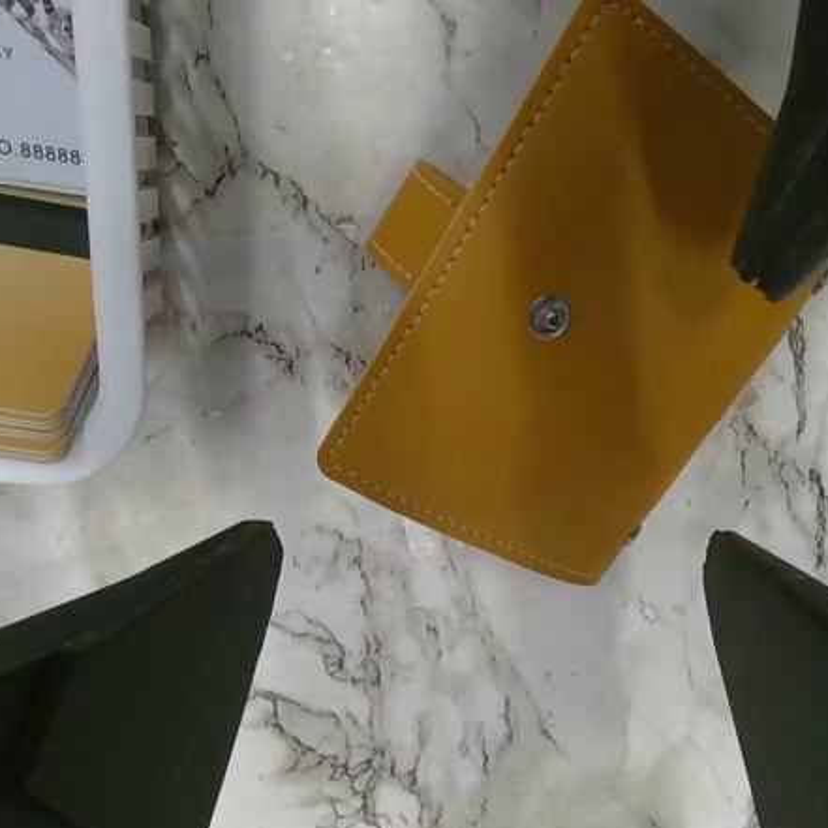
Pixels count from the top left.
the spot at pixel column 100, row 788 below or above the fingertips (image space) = below
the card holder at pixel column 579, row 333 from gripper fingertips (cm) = 4.8
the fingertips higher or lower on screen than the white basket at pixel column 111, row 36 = lower
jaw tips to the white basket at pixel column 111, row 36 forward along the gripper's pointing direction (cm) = 3.6
